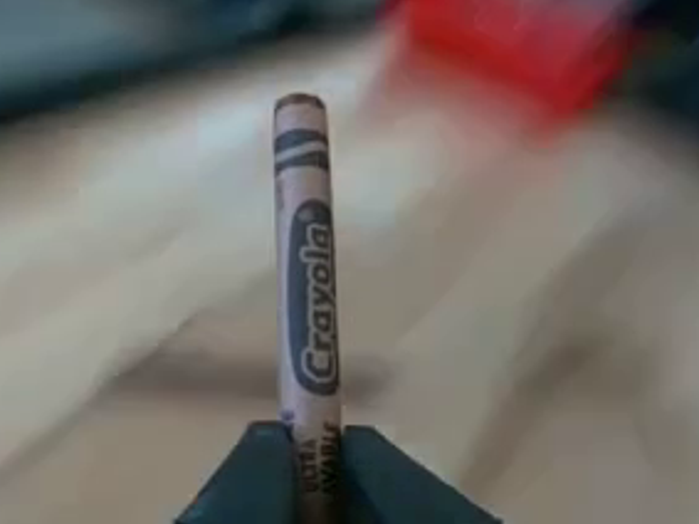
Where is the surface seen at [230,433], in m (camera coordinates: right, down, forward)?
(-0.035, 0.050, 0.230)

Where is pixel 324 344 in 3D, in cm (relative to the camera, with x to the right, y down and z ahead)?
(-0.3, 1.1, 10.3)

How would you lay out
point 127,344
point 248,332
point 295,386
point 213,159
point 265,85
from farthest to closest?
point 265,85, point 213,159, point 248,332, point 127,344, point 295,386

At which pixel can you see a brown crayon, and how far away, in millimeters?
(302,243), 107 millimeters

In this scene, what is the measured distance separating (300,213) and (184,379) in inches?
5.80

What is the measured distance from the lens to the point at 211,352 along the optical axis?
0.26m

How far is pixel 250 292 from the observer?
289mm

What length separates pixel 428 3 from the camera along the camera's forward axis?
0.53 metres

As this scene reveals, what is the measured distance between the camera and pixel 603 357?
327 mm

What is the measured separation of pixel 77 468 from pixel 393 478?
141 mm

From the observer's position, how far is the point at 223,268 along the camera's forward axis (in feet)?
0.97

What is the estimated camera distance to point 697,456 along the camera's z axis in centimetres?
29.3

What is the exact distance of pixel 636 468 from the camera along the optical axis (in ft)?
0.91

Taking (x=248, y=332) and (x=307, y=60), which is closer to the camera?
(x=248, y=332)

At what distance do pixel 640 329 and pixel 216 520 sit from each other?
12.16 inches

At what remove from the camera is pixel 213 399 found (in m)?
0.24

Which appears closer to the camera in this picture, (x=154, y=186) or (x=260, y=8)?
(x=154, y=186)

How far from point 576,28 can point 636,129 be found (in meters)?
0.08
